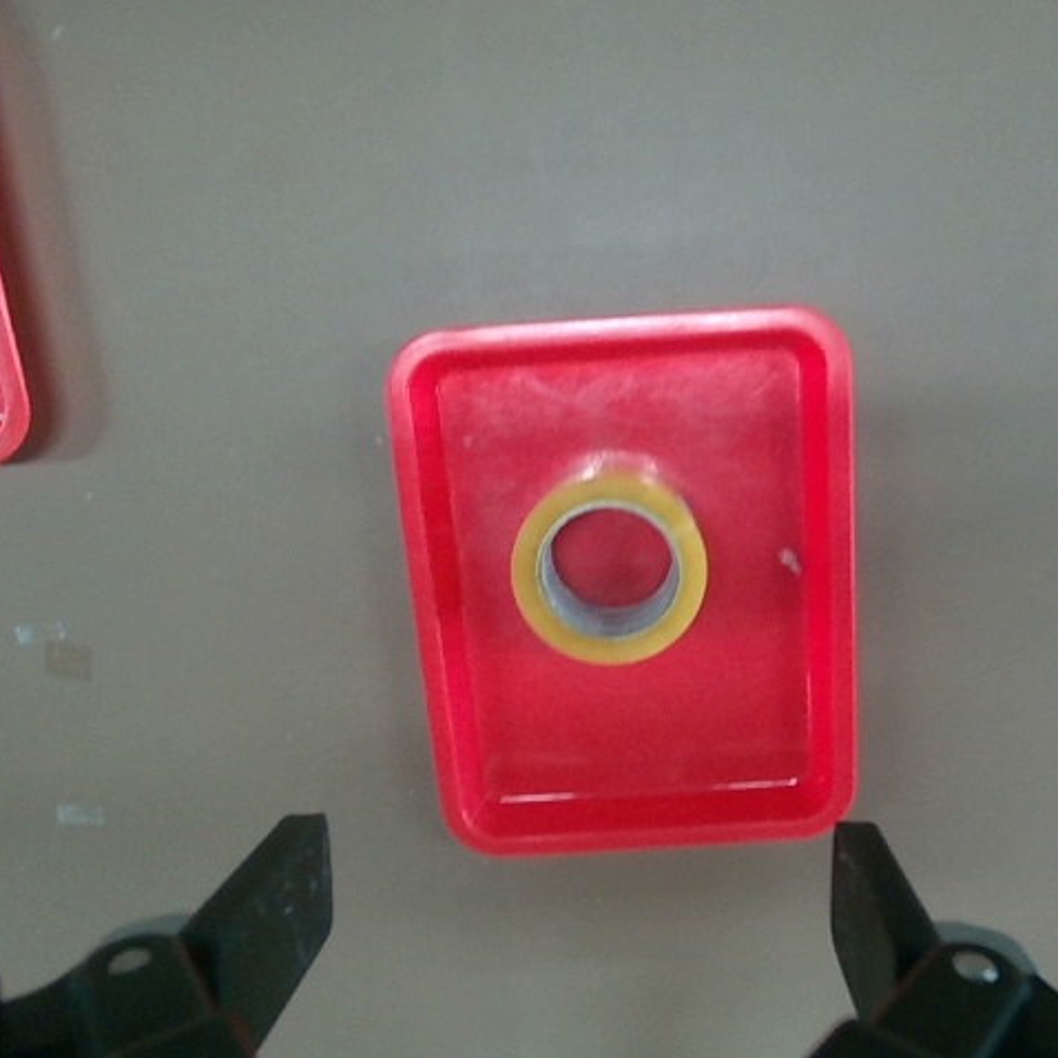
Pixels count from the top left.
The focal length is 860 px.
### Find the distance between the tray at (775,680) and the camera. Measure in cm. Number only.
55.6

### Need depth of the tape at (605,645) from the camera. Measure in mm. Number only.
501

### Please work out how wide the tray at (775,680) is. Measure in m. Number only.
0.264

